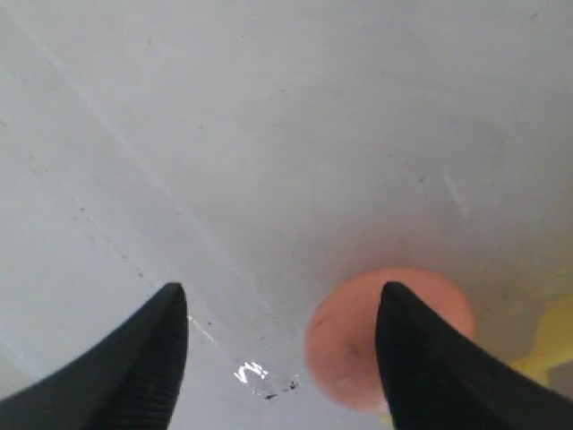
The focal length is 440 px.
Question: Find the real distance, not the image one, between the spot at <278, 380> and the spot at <375, 174>. (Unit: cm) Round it. Just the number.
Answer: 10

Question: Measure the spot at <446, 212> to the spot at <60, 202>, straight line. (Unit: cm) Round it. Just the number.
Answer: 15

Question: Depth to the spot at <278, 380>, please. (Unit: cm) Round it. Just the number.
Answer: 19

Question: How far does the spot at <446, 212> lie from the point of view of this shot in cm? Round it. Just the number.
Answer: 15

Question: Range to the spot at <186, 43> in cm? Round it. Just the number.
Answer: 15

Question: Calculate the distance from the spot at <369, 348> to the spot at <186, 43>. (Unit: cm) Round it. Just the number.
Answer: 11

Question: What's the camera's distance to the spot at <369, 348> in cm? Round it. Just the number.
Answer: 13

Question: what is distance of the spot at <375, 174> to the camera
(Unit: cm) Round it. Just the number.
Answer: 15

